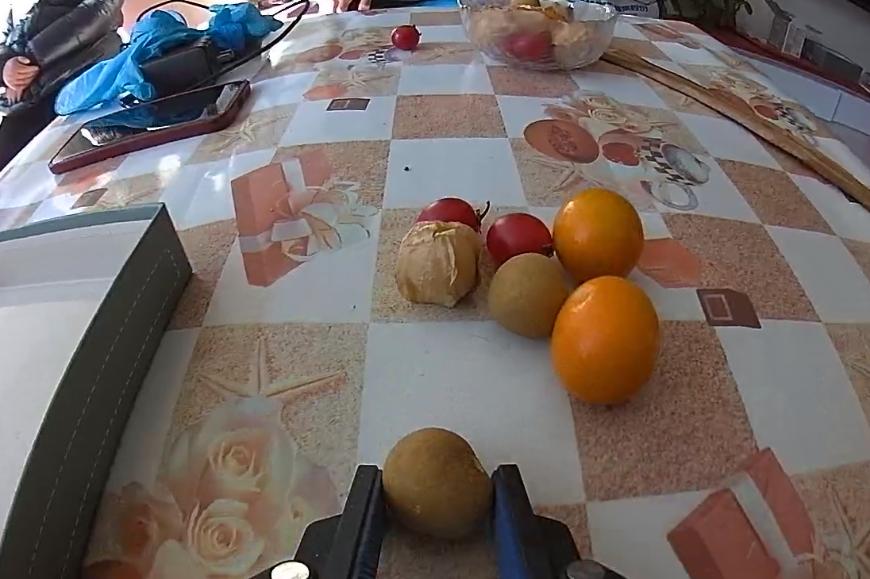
If depth is the z coordinate along the optical axis, pointing away from the lens, is the depth of the phone lower than that of the husked physalis?

no

Approaching the lone tomato located at (x=406, y=37) to sweep it over to the phone: come at it from the right or left, in camera terms?

right

If a robot sorting these two by position mixed up its rule and ordered them right-to-left instead of left-to-right, which comes first, the phone or the husked physalis?

the husked physalis

Moving your eyes downward from the top of the picture, which do you hit first: the phone or the husked physalis?

the phone

